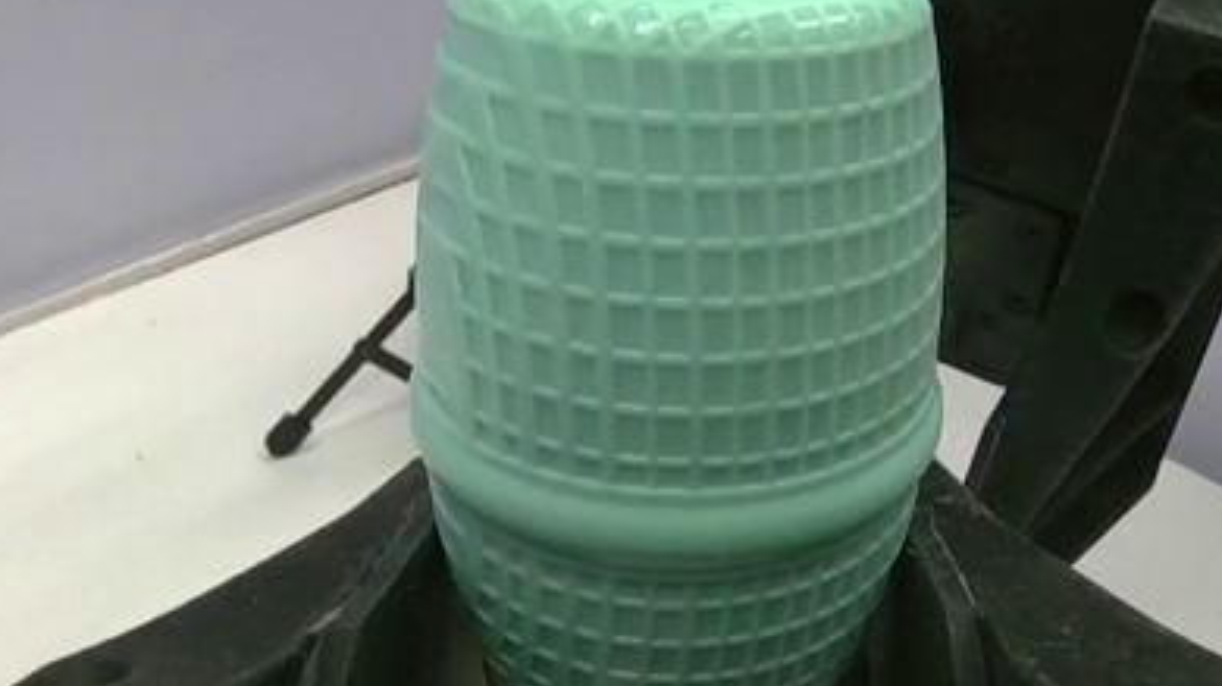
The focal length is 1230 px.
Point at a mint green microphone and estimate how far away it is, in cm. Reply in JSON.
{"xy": [681, 402], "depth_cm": 8.4}
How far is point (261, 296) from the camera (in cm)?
71.3
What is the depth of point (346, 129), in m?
0.824
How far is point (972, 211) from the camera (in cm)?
20.5
